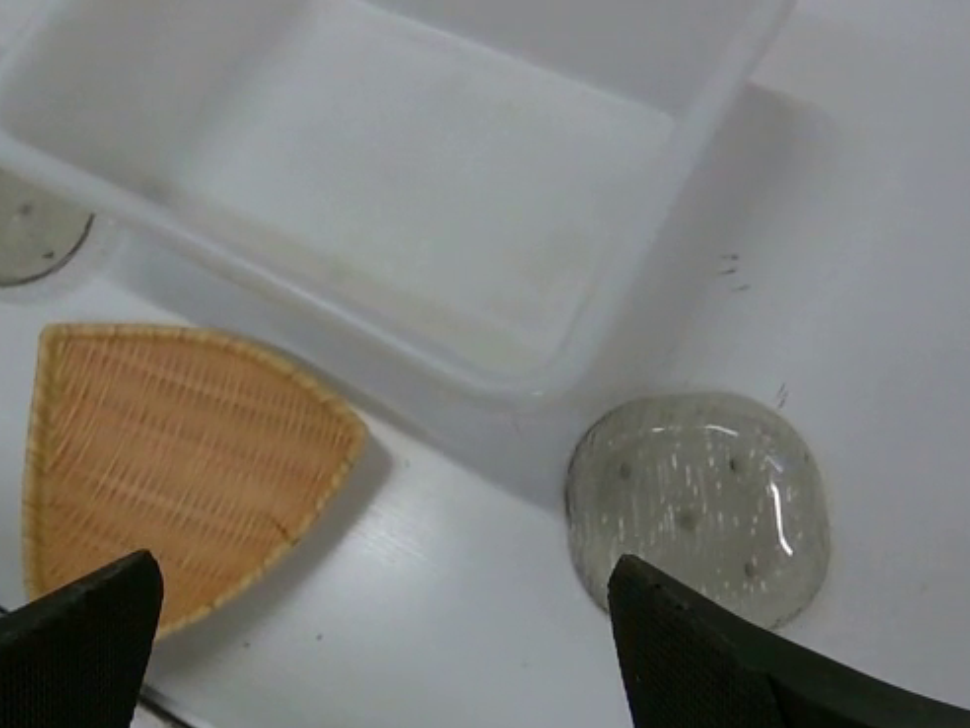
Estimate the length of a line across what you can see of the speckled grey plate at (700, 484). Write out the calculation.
True size ≈ 15.0 cm
Opposite edges: (566, 488), (826, 521)
Size in pixels = √((826 - 566)² + (521 - 488)²) = 262 px
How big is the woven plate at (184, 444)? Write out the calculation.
True size ≈ 19.1 cm
Opposite edges: (174, 629), (209, 332)
Size in pixels = √((209 - 174)² + (629 - 332)²) = 299 px
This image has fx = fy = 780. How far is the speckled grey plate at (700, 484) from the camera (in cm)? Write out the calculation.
Depth = focal length · true size / size in pixels = 780 · 15.0 / 262 = 44.7 cm
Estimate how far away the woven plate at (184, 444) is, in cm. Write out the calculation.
Depth = focal length · true size / size in pixels = 780 · 19.1 / 299 = 49.8 cm
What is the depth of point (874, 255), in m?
0.486
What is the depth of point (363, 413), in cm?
50.0
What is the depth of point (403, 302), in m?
0.515
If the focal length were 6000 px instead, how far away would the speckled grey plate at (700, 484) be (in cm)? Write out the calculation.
Depth = focal length · true size / size in pixels = 6000 · 15.0 / 262 = 343.5 cm
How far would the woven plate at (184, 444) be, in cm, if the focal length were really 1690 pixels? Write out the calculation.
Depth = focal length · true size / size in pixels = 1690 · 19.1 / 299 = 108.0 cm
